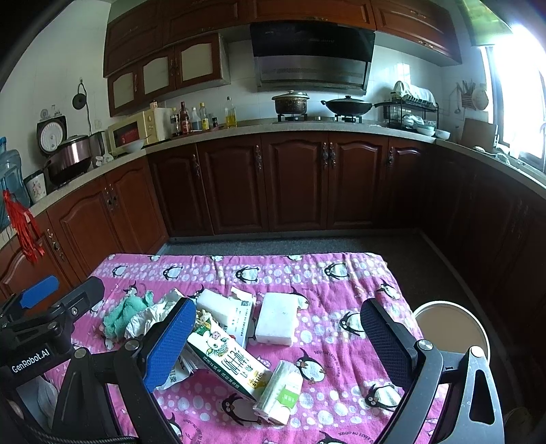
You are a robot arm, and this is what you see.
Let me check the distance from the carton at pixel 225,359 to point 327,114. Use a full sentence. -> distance from the carton at pixel 225,359 to point 327,114 is roughly 175.3 centimeters
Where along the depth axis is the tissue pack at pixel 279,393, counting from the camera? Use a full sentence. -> The depth of the tissue pack at pixel 279,393 is 19.7 centimeters.
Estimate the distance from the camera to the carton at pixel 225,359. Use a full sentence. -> The carton at pixel 225,359 sits 22.0 centimeters from the camera.
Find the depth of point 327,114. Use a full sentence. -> In this image, the depth of point 327,114 is roughly 143.3 centimeters.
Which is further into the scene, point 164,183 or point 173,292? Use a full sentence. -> For point 164,183 versus point 173,292, the deeper object is point 164,183.
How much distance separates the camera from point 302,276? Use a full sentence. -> The depth of point 302,276 is 42.9 centimeters.
